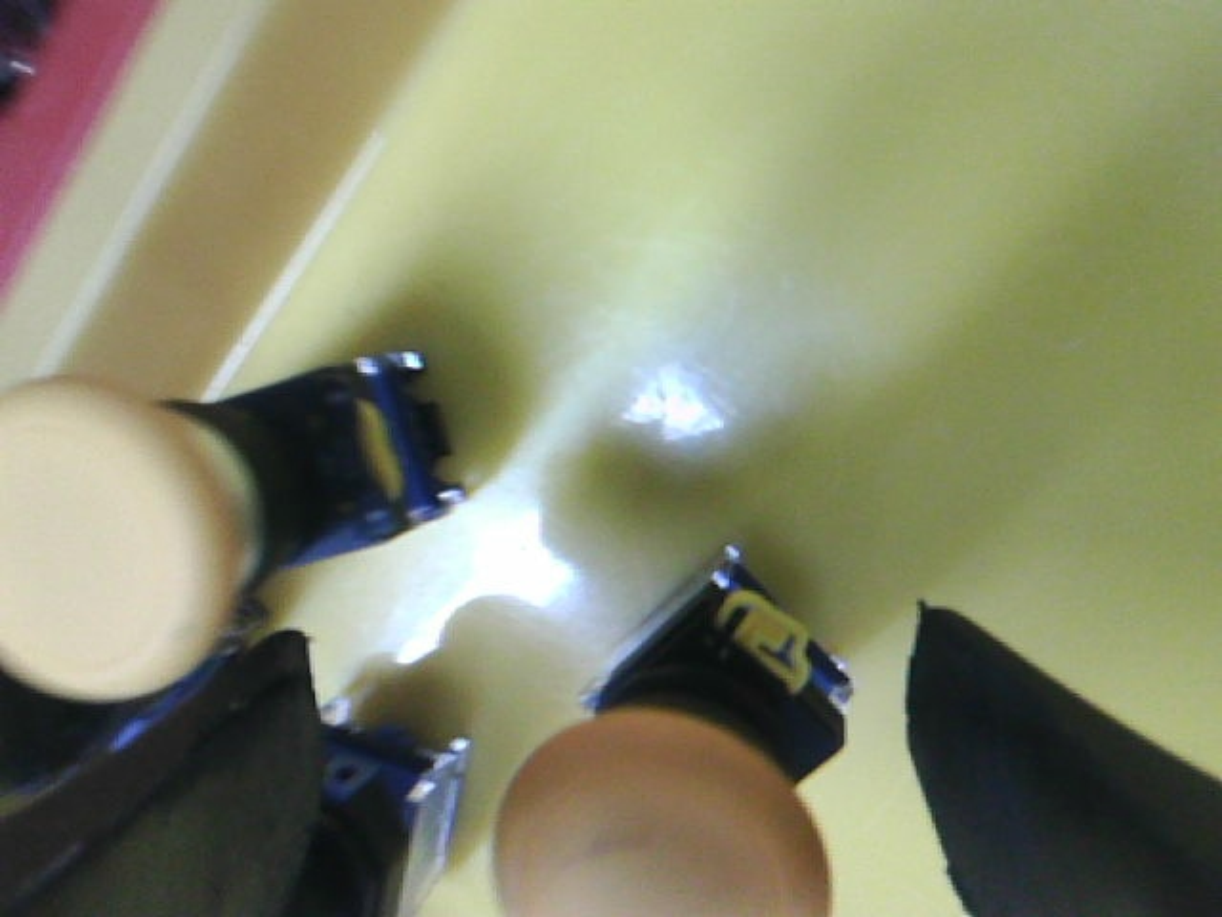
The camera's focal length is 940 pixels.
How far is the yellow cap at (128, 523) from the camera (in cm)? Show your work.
Physical span ≈ 3.6 cm
Edges: (128, 396), (128, 696)
Apparent span = 696 − 396 = 300 px
Depth = focal length × physical span ÷ apparent span = 940 × 3.6 ÷ 300 = 11.3 cm
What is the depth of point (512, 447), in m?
0.179
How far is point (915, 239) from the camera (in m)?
0.158
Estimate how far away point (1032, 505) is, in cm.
15.8
